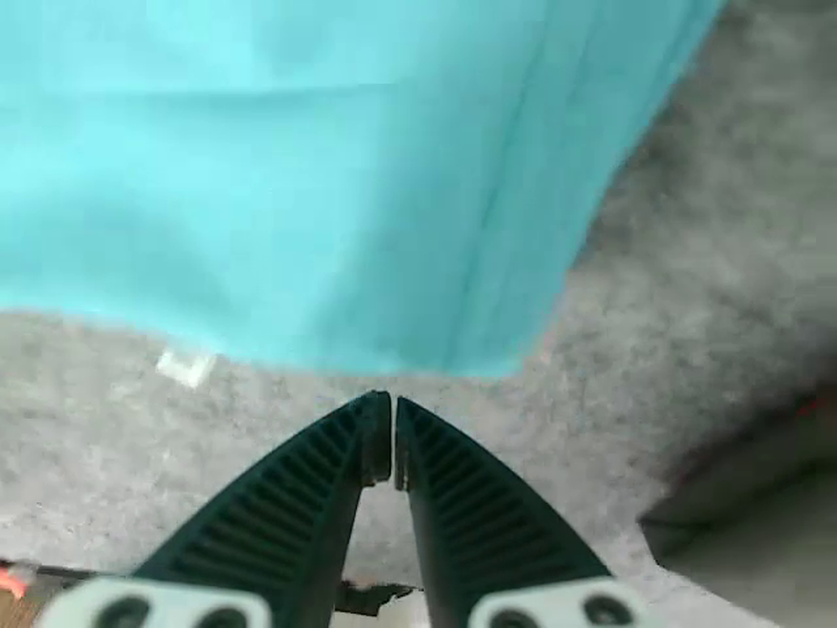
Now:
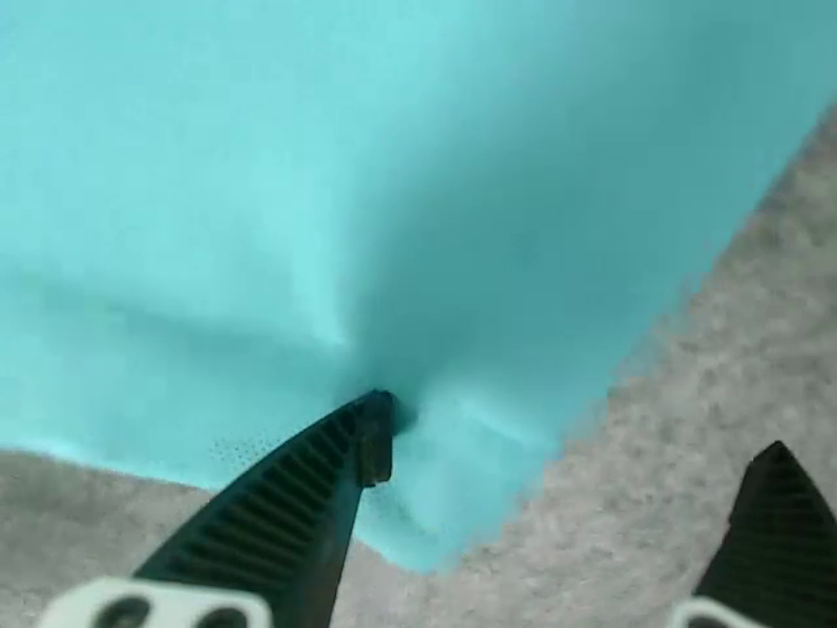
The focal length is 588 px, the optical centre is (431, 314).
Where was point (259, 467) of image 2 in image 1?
on the gripper
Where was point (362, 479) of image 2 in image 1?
on the gripper
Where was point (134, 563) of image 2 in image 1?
out of view
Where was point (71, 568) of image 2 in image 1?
out of view
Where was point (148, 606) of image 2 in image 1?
on the gripper
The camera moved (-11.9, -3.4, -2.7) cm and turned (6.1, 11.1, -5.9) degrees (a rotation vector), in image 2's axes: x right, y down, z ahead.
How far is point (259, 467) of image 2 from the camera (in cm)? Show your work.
Match in image 1: it moves with the camera, so can't triangulate
Depth by eye ≈ 10.2 cm
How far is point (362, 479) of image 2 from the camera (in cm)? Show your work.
Match in image 1: it moves with the camera, so can't triangulate
Depth by eye ≈ 11.6 cm
